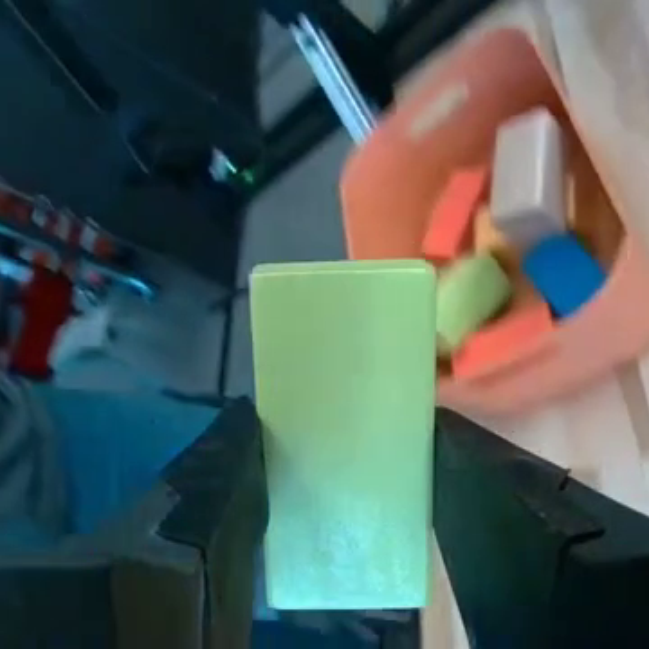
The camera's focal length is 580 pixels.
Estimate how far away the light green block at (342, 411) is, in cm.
10.2
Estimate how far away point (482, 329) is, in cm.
33.1
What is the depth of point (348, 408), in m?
0.10
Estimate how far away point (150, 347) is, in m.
3.00
